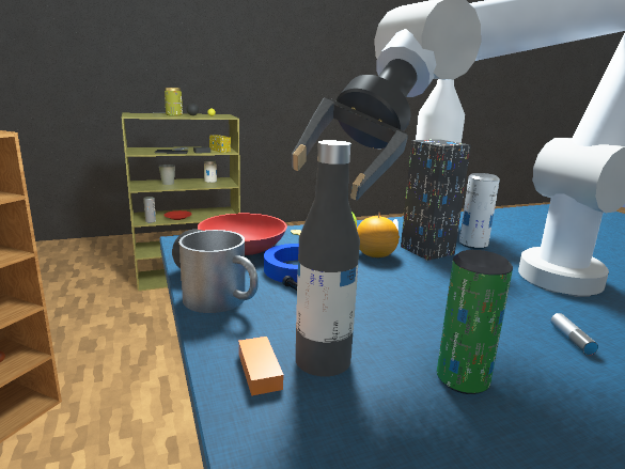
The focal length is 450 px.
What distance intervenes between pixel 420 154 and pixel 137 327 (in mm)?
1789

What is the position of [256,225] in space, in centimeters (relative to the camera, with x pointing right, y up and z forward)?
(-10.3, 1.6, 83.4)

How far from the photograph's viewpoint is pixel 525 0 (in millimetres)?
556

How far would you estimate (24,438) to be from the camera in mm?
1467

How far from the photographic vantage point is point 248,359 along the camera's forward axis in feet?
1.478

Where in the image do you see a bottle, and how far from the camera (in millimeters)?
(327, 269), 418 millimeters

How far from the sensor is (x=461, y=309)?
0.412 meters

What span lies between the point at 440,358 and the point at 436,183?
0.350 meters

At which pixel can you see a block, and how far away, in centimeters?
(260,365), 44.1 centimeters

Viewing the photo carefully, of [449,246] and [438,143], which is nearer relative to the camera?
[438,143]

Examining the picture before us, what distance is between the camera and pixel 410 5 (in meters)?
0.566

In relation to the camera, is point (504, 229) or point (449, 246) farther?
point (504, 229)

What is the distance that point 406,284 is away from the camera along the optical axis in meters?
0.669

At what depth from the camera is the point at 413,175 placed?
2.503 ft

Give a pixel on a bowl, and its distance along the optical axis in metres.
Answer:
(249, 229), 0.833 metres

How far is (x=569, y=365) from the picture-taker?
19.18 inches

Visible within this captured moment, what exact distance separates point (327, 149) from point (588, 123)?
45.1cm

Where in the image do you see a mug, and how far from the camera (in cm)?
[215,271], 55.2 cm

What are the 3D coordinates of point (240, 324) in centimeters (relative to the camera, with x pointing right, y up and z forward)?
(-8.7, -10.9, 54.6)

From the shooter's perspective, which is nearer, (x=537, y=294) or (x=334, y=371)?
(x=334, y=371)

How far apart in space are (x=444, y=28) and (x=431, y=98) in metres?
0.333
